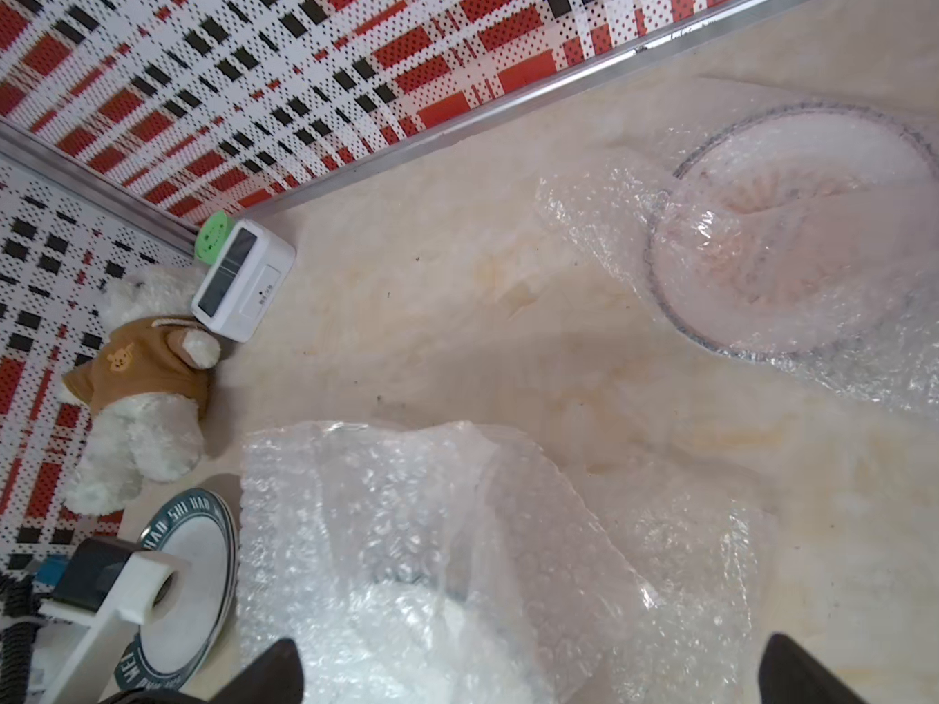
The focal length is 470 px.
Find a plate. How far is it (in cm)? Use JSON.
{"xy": [191, 528], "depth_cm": 53.9}
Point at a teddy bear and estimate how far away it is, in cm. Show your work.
Location: (141, 387)
Endpoints: (115, 511), (158, 266)
Apparent size = sqrt((158 - 115)**2 + (511 - 266)**2) = 249 px
Actual size ~ 30.5 cm
Distance = focal length * actual size / apparent size = 470 * 30.5 / 249 = 57.6 cm
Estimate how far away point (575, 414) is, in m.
0.360
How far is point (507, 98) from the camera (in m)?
0.512
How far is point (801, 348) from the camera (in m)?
0.301
